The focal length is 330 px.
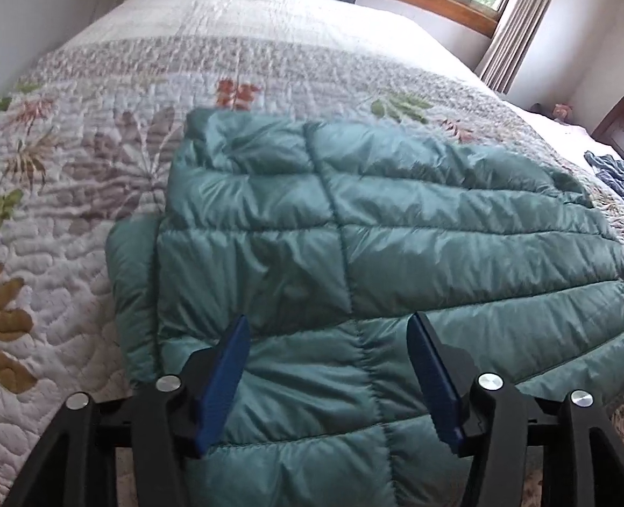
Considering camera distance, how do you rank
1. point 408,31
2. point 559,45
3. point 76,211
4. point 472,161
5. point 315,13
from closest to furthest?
point 76,211, point 472,161, point 315,13, point 408,31, point 559,45

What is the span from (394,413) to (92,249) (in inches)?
8.76

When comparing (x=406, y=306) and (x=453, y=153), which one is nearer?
(x=406, y=306)

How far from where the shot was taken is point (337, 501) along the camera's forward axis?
104 mm

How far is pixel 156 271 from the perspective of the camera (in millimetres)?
147

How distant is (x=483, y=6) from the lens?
1587 millimetres

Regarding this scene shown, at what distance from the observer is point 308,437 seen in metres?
0.121

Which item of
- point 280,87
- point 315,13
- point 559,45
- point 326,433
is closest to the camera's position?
point 326,433

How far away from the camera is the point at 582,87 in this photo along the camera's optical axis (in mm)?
1926

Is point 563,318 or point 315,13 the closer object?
point 563,318

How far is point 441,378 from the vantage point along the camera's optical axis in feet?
0.260

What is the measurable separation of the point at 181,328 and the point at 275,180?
0.105 meters

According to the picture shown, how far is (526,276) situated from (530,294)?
0.013 meters

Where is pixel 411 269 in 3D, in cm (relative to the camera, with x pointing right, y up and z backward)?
(5.2, -0.9, -16.7)

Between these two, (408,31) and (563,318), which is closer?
(563,318)

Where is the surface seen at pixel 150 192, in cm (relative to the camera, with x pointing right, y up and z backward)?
(-13.4, 4.8, -24.6)

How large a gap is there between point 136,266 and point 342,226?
0.363 feet

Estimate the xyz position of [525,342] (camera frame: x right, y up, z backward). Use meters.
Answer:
(0.117, -0.051, -0.150)

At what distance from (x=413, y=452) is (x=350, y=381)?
0.146ft

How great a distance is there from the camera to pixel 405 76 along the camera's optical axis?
1.712 ft

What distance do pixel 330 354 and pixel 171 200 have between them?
115mm

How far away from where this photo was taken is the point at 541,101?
2118 mm

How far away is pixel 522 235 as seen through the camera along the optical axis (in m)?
0.207
